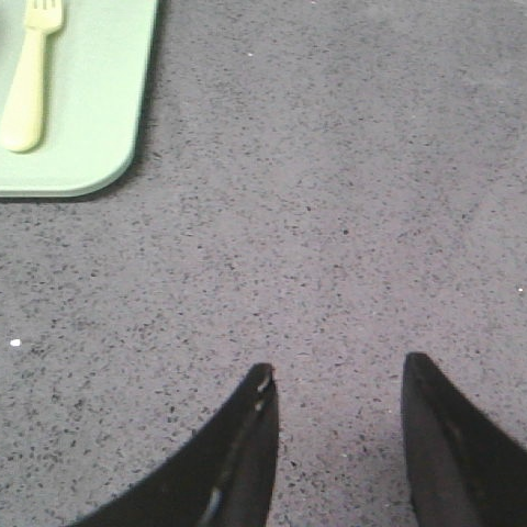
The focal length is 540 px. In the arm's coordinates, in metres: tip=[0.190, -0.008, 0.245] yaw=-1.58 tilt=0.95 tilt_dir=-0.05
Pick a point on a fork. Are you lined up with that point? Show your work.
Fork: pixel (22, 120)
Spot straight below the gripper: (333, 510)
Error right in the image ~ -0.188 m
Error up in the image ~ 0.217 m
Image right, in the arm's axes = (cos(yaw), sin(yaw)) = (cos(-1.58), sin(-1.58)) = (-0.009, -1.000)
Image up, in the arm's axes = (-sin(yaw), cos(yaw)) = (1.000, -0.009)
Move = error right * image right + error up * image up = -0.188 * (-0.009, -1.000) + 0.217 * (1.000, -0.009) = (0.219, 0.186) m
Target = tip + move = (0.190, -0.008) + (0.219, 0.186) = (0.409, 0.178) m
Distance to move = sqrt(0.219**2 + 0.186**2) = 0.287 m
Lined up (within 0.02 m)? 0.287 >= 0.02, so no
